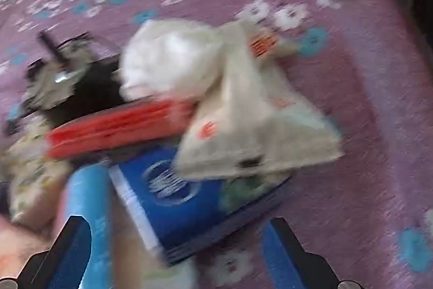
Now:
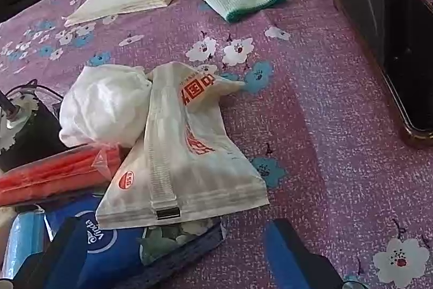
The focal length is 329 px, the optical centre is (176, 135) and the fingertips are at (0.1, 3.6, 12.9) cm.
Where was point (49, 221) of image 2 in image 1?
[113, 174]
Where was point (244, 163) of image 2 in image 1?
[320, 118]
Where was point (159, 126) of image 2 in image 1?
[240, 78]
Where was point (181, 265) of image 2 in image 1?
[255, 216]
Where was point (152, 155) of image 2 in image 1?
[237, 106]
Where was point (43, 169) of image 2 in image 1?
[108, 120]
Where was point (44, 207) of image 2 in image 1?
[112, 158]
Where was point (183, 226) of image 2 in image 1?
[263, 177]
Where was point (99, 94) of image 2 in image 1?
[170, 46]
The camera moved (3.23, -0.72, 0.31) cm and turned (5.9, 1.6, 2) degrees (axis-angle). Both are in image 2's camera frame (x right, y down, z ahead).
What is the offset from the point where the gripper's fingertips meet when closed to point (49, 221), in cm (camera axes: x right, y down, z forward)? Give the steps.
Same point in image 1: (113, 174)
Lens distortion: too large to triangulate
Depth by eye: about 15.1 cm
Right of the camera: about -6.3 cm
Down from the camera: about 4.3 cm
From the fingertips = (right, down, depth) - fingertips = (-6.3, 4.3, 15.1) - (0.1, 3.6, 12.9) = (-6.4, 0.7, 2.2) cm
Between the fingers? no
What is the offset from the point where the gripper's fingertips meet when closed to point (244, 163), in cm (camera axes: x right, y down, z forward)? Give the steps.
Same point in image 1: (320, 118)
Lens distortion: too large to triangulate
Depth by eye: about 13.8 cm
Right of the camera = (x - centre x) * depth / focal length = (244 - 176) * 13.8 / 329 = 2.9 cm
Down from the camera = (y - centre y) * depth / focal length = (163 - 135) * 13.8 / 329 = 1.2 cm
From the fingertips = (right, down, depth) - fingertips = (2.9, 1.2, 13.8) - (0.1, 3.6, 12.9) = (2.8, -2.4, 0.9) cm
Between the fingers? no
